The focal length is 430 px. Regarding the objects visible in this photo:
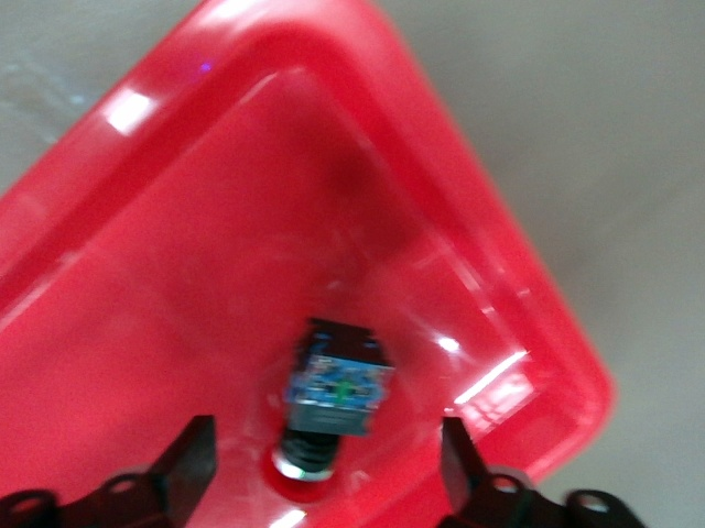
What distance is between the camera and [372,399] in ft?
0.61

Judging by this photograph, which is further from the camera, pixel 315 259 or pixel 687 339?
pixel 687 339

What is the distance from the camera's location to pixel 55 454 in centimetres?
19.6

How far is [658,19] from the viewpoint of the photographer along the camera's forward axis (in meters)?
0.17

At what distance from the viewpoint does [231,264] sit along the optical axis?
0.581 ft

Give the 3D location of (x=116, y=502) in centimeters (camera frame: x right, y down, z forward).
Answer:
(-5.7, 5.5, 10.0)

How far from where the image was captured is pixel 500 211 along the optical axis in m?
0.18

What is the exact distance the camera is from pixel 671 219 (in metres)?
0.22

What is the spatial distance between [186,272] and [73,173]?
54mm

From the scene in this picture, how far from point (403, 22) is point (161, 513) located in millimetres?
166

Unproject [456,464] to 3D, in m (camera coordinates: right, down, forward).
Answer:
(0.029, 0.057, 0.124)

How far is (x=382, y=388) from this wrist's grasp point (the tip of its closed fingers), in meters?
0.03

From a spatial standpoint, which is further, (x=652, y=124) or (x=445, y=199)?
(x=652, y=124)

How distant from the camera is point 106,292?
16.9 cm

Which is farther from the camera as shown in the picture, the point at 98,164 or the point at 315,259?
the point at 315,259

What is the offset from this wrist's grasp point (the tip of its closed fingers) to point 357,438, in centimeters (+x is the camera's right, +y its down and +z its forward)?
(1.1, 3.2, 7.3)

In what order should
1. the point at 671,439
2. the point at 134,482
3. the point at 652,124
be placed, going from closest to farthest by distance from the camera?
1. the point at 134,482
2. the point at 652,124
3. the point at 671,439

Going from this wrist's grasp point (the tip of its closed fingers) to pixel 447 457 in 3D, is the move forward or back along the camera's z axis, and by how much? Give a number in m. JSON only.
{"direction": "back", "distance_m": 0.027}

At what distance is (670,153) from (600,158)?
0.128 feet

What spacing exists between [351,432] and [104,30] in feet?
0.58

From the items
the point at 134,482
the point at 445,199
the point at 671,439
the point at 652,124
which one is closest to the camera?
the point at 134,482

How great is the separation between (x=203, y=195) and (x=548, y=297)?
0.15 metres

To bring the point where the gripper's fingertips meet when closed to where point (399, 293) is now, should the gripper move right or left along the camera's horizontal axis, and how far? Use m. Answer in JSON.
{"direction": "right", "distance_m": 0.031}

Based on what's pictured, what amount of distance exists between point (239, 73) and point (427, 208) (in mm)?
89

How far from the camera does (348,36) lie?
0.14 metres

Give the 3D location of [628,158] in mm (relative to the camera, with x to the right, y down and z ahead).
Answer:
(129, -52, 201)

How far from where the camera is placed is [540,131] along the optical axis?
18.4cm
